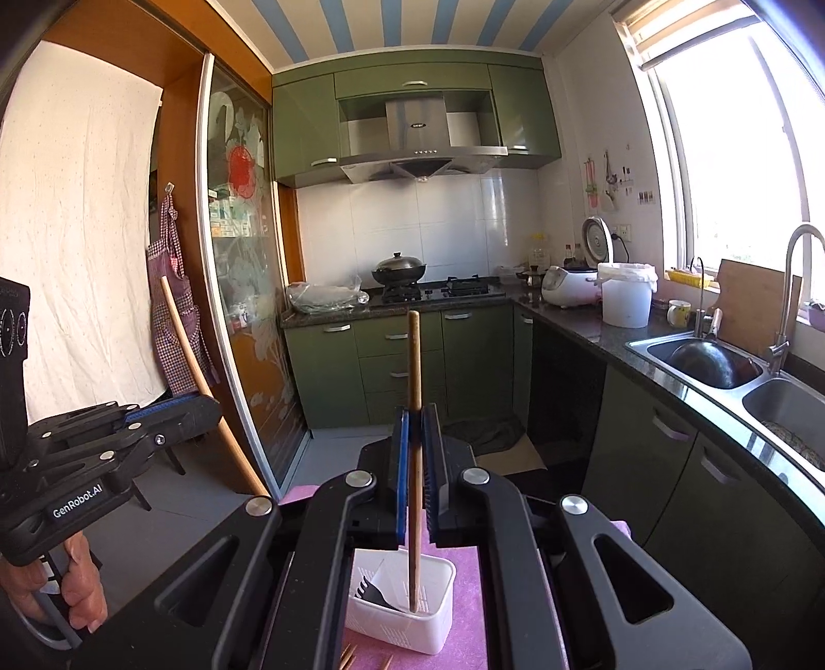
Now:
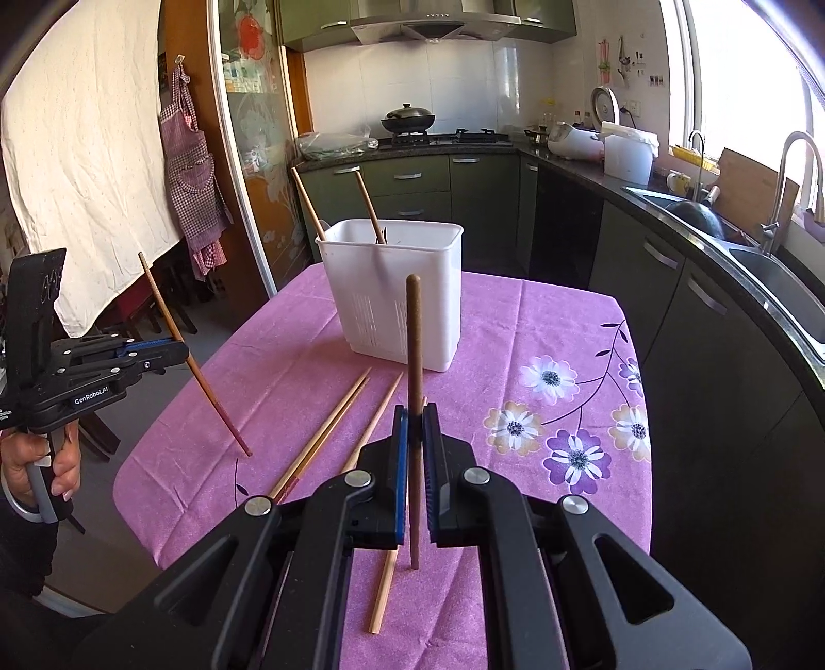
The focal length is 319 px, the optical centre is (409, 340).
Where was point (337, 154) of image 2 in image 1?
[327, 309]
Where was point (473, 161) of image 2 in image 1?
[466, 316]
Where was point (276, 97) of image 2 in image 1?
[266, 241]
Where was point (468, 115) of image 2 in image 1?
[459, 262]
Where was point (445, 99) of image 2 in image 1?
[435, 245]
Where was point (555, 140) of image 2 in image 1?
[549, 289]
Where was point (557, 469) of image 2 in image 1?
out of view
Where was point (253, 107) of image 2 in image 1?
[241, 253]
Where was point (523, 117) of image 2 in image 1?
[513, 254]
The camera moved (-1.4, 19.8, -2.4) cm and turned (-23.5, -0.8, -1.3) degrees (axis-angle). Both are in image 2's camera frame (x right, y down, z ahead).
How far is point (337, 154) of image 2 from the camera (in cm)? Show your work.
In image 1: (327, 309)
Lens distortion: too large to triangulate
Depth by eye ≈ 155.8 cm
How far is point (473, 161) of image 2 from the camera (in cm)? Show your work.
In image 1: (466, 316)
Lens distortion: too large to triangulate
Depth by eye ≈ 151.3 cm
